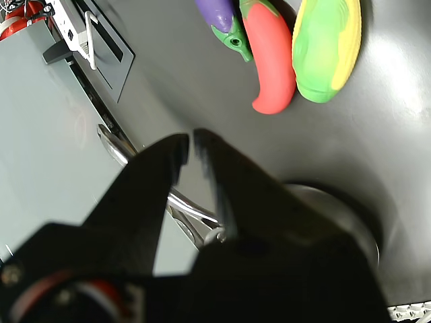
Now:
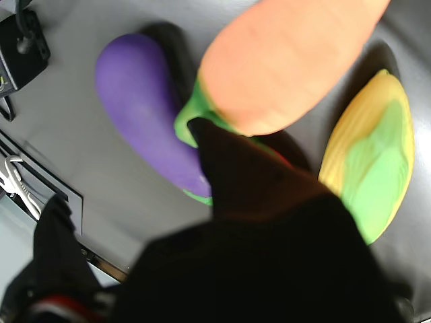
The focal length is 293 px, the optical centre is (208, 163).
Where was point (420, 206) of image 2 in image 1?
[386, 93]
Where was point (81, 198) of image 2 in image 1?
[133, 56]
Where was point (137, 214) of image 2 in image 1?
[172, 73]
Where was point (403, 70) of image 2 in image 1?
out of view
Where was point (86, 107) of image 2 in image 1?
out of view
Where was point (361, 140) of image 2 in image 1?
out of view
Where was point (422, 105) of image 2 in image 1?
out of view
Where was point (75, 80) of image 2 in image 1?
out of view
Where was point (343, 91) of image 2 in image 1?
out of view
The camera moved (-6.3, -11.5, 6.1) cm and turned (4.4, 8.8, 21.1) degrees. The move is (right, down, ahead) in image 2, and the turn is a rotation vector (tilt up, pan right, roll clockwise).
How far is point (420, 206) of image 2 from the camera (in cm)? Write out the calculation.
Same point in image 1: (386, 93)
Lens distortion: too large to triangulate
Estimated depth: about 15.5 cm
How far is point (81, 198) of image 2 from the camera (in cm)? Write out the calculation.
Same point in image 1: (133, 56)
Lens distortion: too large to triangulate
Estimated depth: about 34.4 cm
